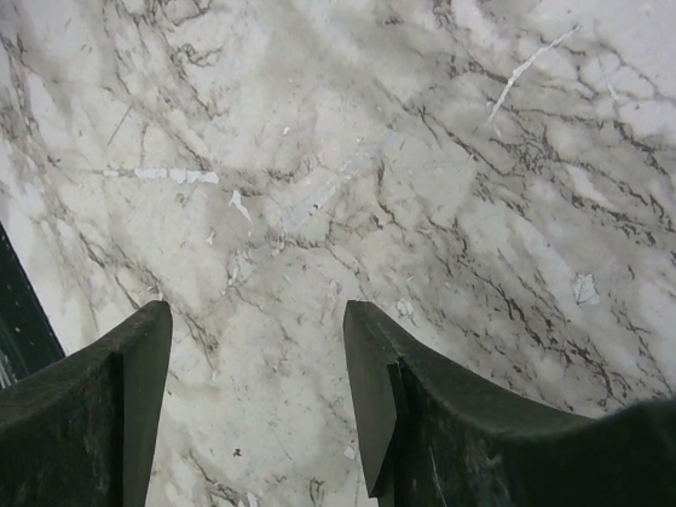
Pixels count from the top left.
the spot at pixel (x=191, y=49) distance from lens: 27.0 centimetres
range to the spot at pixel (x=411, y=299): 22.7 centimetres
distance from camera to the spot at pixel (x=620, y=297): 19.4 centimetres
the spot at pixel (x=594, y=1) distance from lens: 19.1 centimetres
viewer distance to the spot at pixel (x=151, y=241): 29.1 centimetres
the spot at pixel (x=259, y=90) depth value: 25.3 centimetres
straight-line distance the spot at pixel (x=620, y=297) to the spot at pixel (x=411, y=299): 7.6 centimetres
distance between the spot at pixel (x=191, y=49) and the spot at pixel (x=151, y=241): 10.8 centimetres
